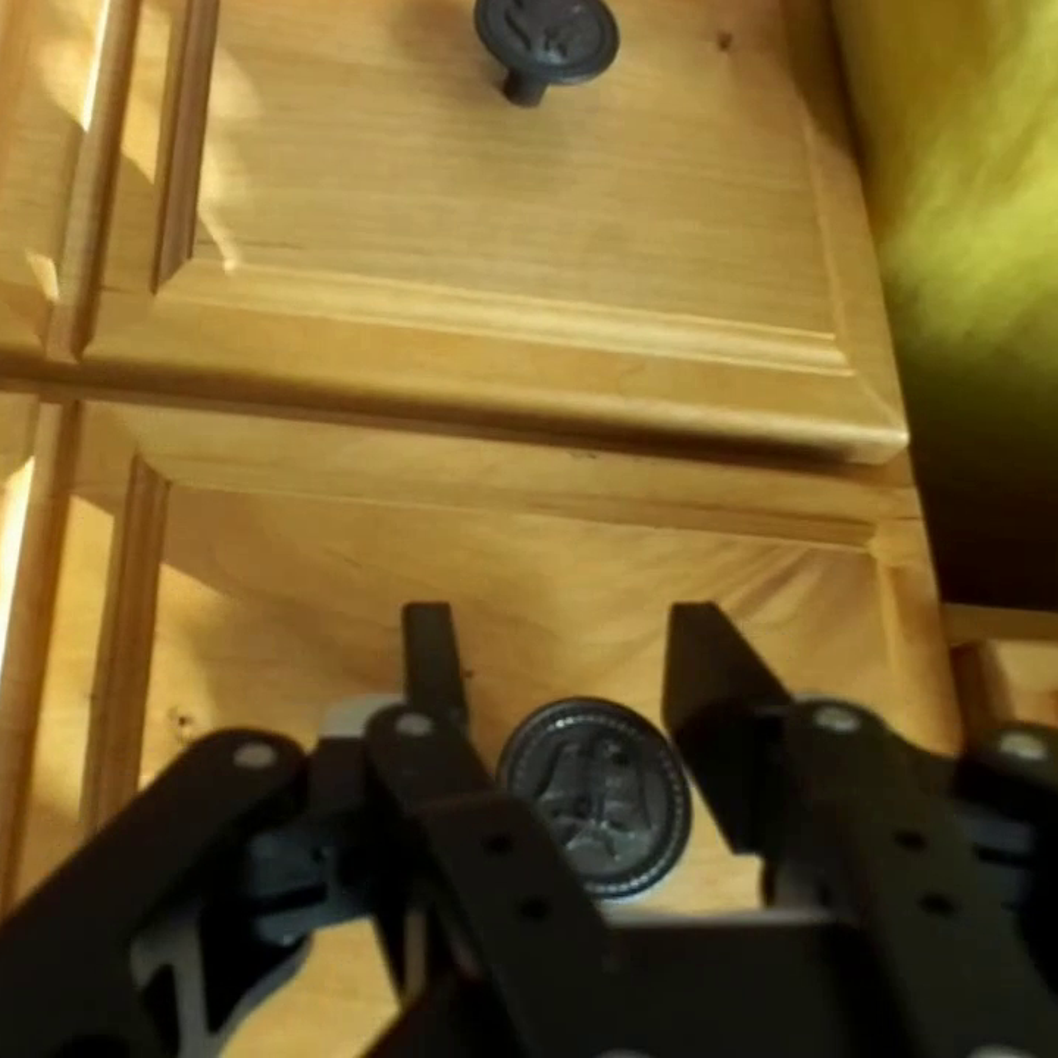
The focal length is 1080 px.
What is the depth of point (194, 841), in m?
0.104
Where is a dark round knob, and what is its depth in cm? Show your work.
Position in the image: (559, 41)
Endpoints: (491, 52), (616, 52)
Size in pixels = 616 − 491 = 125 px
Actual size ≈ 2.6 cm
Depth = focal length × actual size ÷ size in pixels = 1080 × 2.6 ÷ 125 = 22.5 cm
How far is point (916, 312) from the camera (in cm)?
28.8
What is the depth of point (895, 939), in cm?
8.3
